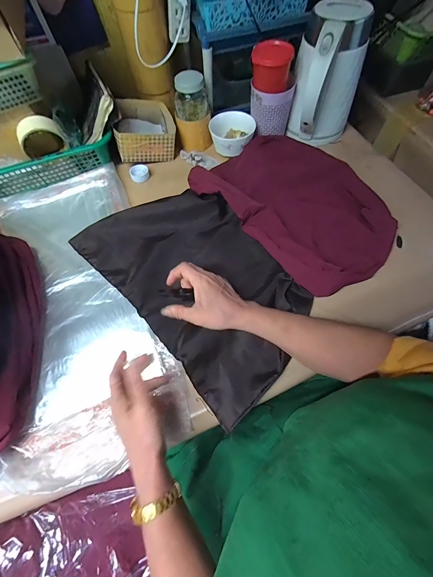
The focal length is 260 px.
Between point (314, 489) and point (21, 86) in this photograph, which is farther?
point (21, 86)

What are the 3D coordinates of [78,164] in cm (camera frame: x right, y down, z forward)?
(-30.3, -27.3, 57.6)

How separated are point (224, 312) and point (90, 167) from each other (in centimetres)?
48.0

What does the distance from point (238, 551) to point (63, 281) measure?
0.447 metres

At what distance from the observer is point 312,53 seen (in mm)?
483

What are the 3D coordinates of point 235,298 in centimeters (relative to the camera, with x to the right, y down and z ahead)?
(2.9, 1.5, 39.8)

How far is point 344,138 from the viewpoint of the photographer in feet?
2.108

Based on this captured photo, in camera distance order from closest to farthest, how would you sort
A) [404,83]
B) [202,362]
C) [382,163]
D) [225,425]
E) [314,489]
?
1. [314,489]
2. [225,425]
3. [202,362]
4. [382,163]
5. [404,83]

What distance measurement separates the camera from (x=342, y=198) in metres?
0.511

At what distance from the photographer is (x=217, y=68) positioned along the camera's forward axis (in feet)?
2.159

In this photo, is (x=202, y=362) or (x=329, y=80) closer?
(x=202, y=362)

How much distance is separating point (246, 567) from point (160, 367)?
0.827 ft

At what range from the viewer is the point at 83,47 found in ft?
1.936

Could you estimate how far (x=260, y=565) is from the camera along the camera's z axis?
0.623 feet

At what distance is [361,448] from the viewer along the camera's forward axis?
0.206 m

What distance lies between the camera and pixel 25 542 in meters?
0.414

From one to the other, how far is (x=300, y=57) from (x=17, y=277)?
0.682 metres

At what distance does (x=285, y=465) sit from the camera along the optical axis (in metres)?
0.240

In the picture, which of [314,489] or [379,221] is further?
[379,221]

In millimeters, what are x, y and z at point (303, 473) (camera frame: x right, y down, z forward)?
(73, 153, 218)

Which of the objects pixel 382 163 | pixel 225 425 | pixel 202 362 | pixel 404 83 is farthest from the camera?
pixel 404 83

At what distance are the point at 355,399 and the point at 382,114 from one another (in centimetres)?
86.1

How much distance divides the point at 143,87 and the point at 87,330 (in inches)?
23.19
